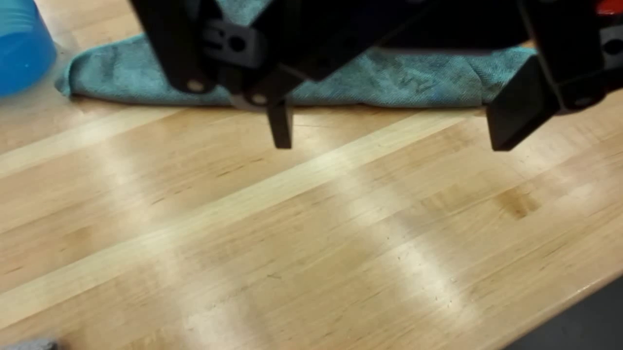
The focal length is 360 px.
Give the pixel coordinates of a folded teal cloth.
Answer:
(414,83)

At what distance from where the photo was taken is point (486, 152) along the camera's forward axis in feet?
0.854

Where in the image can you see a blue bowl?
[21,48]
